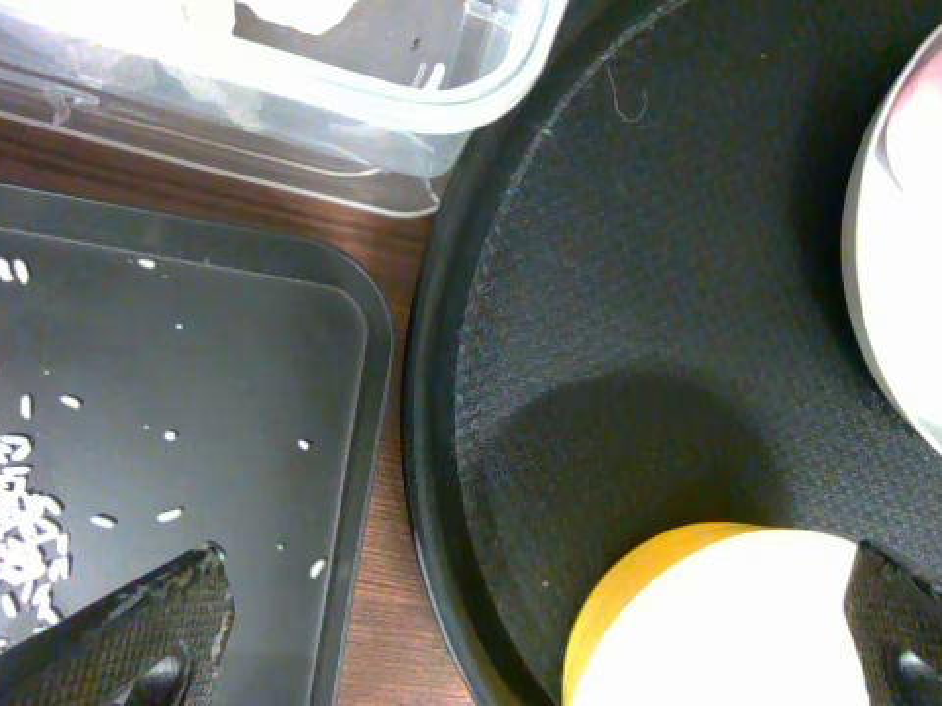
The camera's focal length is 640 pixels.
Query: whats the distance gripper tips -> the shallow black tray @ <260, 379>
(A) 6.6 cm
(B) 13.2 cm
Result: B
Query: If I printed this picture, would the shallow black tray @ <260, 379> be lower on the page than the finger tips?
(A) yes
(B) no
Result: B
